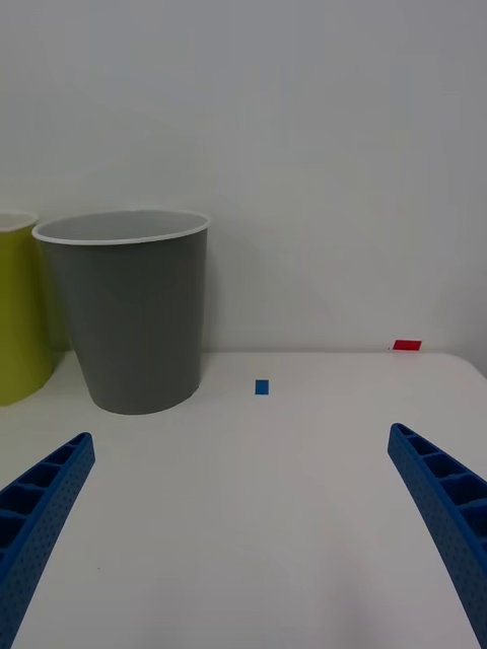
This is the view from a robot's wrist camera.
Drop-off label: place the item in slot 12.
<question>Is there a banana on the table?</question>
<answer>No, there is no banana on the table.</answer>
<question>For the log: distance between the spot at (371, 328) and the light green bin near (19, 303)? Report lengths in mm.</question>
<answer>515</answer>
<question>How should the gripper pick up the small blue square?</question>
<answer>Come down over it slowly and close the finger tips gently on its opposite sides, since it is small and could be knocked away.</answer>
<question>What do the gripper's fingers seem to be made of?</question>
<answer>Blue plastic, possibly 3D-printed</answer>
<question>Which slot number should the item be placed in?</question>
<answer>The item should be placed in slot 12.</answer>
